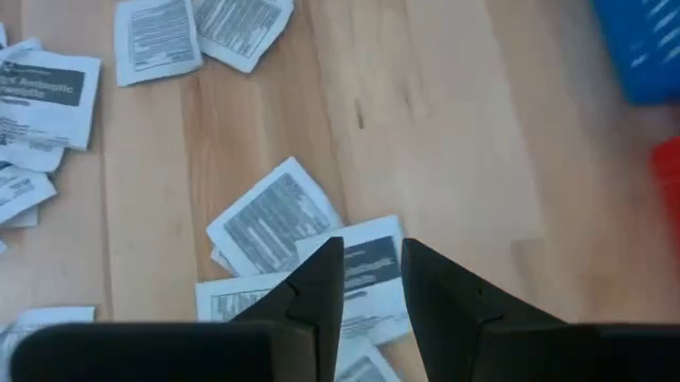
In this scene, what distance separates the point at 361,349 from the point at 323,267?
9.6cm

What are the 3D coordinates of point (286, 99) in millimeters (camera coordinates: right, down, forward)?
(-29, -50, 186)

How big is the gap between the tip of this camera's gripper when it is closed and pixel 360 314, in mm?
67

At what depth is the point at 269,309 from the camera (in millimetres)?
63

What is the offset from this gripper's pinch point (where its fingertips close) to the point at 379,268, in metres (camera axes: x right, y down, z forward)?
(0.008, 0.019, 0.058)

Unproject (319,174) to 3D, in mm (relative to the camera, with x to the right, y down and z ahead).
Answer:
(-11, -9, 178)

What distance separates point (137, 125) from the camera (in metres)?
0.185

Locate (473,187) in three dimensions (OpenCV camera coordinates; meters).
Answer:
(0.067, -0.003, 0.175)

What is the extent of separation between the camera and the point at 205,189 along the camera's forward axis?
0.178 m

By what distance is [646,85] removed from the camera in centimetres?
16.1

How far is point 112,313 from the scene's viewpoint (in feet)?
0.553

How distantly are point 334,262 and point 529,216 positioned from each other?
12.8cm

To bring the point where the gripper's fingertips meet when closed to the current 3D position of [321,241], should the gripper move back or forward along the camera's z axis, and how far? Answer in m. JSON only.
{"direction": "forward", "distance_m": 0.062}

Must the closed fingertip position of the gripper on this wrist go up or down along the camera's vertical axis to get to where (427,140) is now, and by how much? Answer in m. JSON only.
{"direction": "up", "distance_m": 0.045}

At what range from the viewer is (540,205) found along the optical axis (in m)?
0.172

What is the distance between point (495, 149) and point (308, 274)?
0.138m

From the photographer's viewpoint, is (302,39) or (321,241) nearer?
(321,241)

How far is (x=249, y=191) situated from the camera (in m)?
0.176

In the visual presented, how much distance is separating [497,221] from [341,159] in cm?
8.4

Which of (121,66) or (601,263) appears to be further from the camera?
(121,66)

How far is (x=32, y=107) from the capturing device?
17.4 centimetres

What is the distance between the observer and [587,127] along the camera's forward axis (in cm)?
17.9

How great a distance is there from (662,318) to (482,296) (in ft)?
0.522

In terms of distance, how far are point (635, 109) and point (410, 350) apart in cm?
17.0
